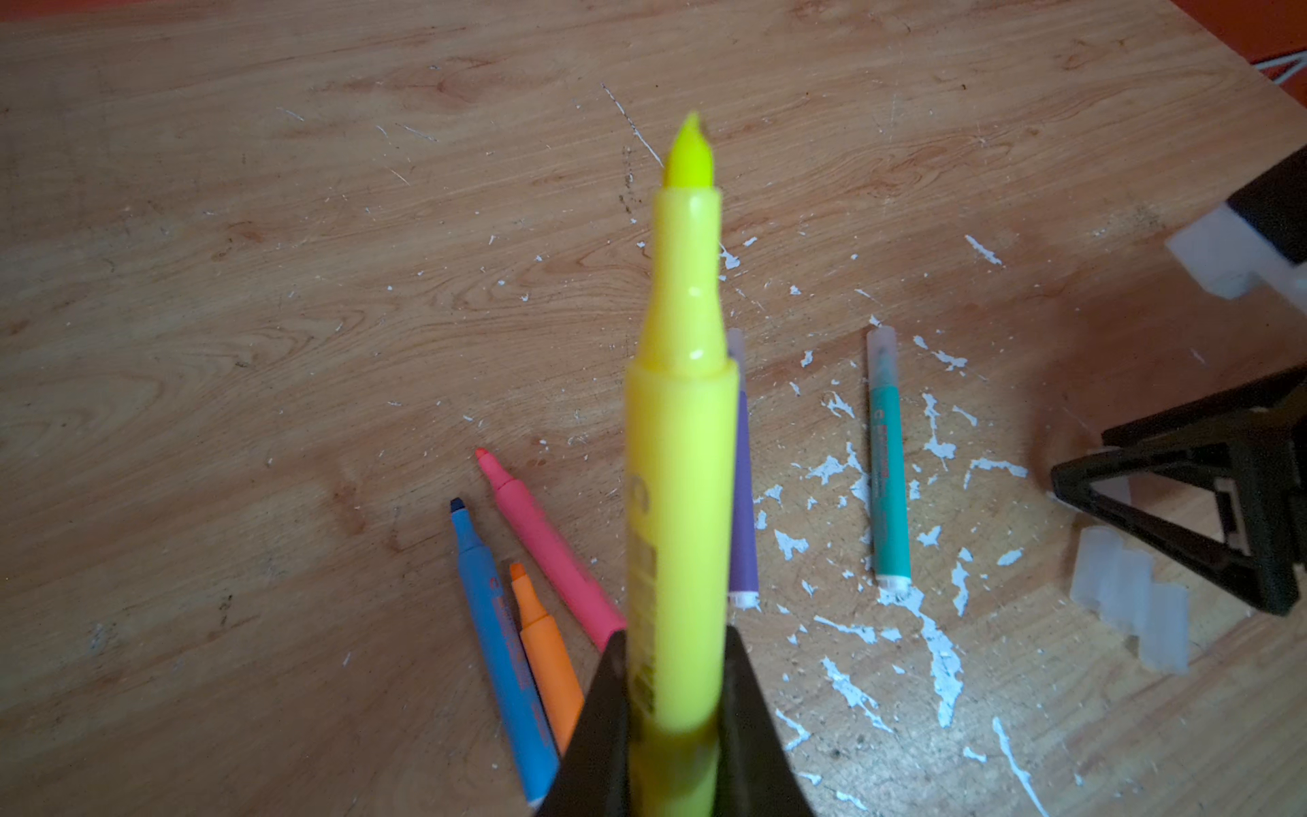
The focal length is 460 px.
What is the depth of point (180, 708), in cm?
18.8
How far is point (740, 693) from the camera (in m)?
0.080
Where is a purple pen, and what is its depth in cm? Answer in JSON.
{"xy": [742, 594], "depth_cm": 20.4}
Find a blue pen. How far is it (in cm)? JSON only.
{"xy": [497, 634], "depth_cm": 19.3}
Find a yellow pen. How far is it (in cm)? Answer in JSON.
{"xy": [683, 376], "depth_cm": 5.8}
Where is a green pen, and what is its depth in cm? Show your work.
Position in the image: (892, 557)
Opposite edges: (878, 328), (893, 592)
Apparent size = sqrt((893 - 878)^2 + (592 - 328)^2) = 264 px
Real size ≈ 13.3 cm
Distance from the camera = focal length * real size / apparent size = 460 * 13.3 / 264 = 23.2 cm
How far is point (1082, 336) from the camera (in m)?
0.287
